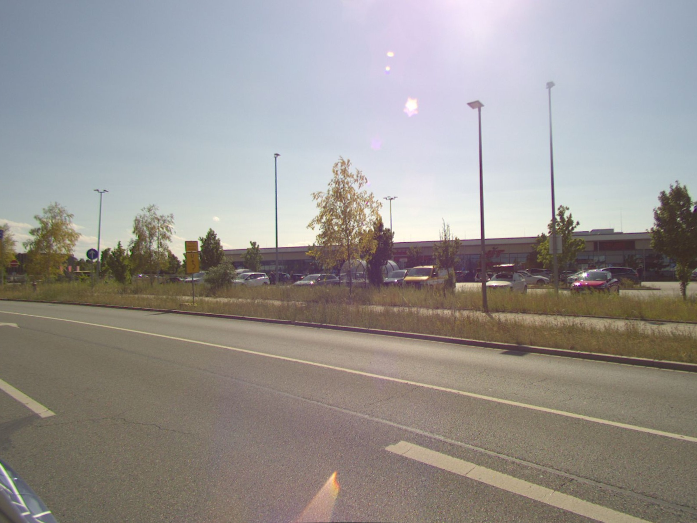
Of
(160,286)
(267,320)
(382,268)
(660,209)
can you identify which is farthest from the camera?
(160,286)

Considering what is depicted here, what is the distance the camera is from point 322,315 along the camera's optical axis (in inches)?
486

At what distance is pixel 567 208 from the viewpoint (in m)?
34.4

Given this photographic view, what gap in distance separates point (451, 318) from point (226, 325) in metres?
6.50

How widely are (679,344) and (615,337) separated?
1.16 m

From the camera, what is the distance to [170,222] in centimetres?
3388

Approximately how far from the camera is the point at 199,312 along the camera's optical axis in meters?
16.3

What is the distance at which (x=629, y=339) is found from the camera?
356 inches

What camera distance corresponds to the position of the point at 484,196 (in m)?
15.4

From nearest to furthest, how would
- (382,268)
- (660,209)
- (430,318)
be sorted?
(430,318) → (660,209) → (382,268)

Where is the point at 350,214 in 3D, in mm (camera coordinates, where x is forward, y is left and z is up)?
(21581, -126, 2272)

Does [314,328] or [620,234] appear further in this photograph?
[620,234]

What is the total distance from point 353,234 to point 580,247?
20409 millimetres

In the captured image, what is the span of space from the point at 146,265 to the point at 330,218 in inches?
679

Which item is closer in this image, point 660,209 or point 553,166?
point 660,209

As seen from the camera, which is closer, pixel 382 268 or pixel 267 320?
pixel 267 320

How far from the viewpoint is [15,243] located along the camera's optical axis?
148ft

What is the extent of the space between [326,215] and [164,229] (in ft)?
52.7

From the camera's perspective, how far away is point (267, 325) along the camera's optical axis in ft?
42.1

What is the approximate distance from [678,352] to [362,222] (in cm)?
1536

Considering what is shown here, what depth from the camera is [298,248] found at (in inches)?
3017

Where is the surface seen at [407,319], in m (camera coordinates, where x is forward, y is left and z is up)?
(12.12, -1.66, -1.58)

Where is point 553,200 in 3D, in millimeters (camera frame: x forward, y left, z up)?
(21224, -10052, 2885)
